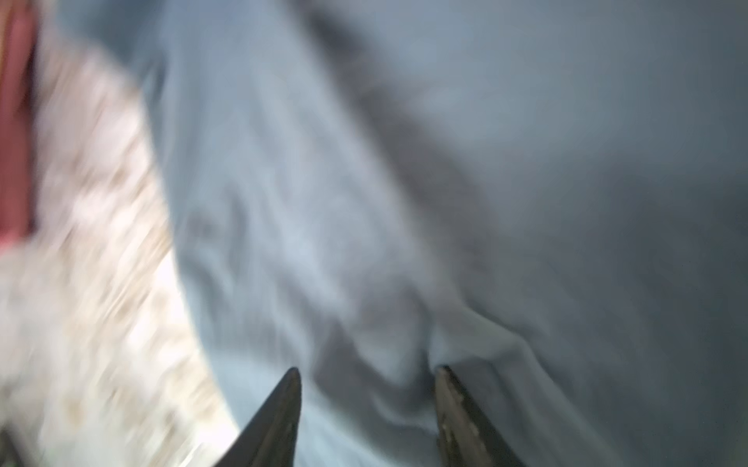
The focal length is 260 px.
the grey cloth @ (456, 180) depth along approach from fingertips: 2.8 centimetres
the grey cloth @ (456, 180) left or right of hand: right
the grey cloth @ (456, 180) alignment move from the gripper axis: right 3.2 centimetres, then up 6.1 centimetres
